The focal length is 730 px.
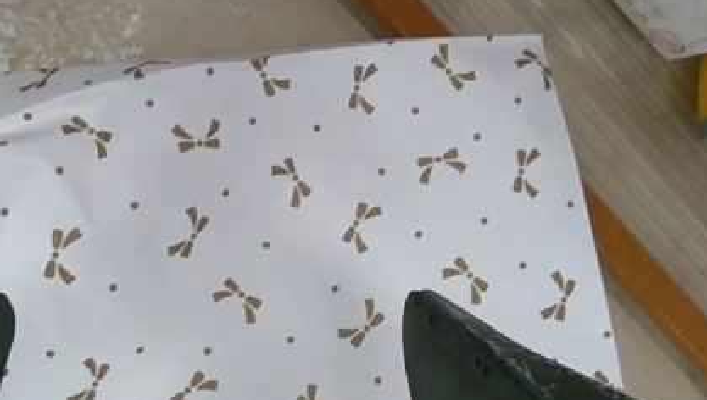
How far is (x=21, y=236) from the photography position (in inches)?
8.23

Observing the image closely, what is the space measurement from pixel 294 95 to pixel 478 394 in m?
0.164

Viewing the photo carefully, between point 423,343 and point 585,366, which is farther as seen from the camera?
point 585,366

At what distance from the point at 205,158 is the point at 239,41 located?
10.2 centimetres

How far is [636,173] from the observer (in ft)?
1.309

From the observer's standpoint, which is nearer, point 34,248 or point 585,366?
point 34,248

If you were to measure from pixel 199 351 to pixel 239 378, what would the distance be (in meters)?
0.017

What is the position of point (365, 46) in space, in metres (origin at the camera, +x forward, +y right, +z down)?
(0.263, 0.003, -0.055)

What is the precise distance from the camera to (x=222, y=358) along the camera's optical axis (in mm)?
248

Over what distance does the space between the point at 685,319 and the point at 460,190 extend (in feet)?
0.583

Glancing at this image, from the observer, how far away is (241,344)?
250 millimetres

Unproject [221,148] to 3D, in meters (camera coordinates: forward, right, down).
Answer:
(0.241, -0.045, -0.017)

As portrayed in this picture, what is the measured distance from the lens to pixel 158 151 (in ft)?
0.752

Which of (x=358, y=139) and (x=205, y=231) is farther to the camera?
(x=358, y=139)

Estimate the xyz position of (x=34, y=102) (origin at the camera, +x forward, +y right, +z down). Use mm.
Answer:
(221, -102, -31)

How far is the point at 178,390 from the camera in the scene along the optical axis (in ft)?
0.796

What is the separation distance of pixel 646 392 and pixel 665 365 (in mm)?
18

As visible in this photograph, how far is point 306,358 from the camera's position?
0.254m

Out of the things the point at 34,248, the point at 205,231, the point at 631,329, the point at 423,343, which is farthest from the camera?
the point at 631,329

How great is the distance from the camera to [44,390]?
22.3cm

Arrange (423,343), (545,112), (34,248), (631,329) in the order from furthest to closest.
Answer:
(631,329) > (545,112) > (34,248) > (423,343)

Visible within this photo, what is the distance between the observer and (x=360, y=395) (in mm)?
255

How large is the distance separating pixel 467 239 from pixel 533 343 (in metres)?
0.043
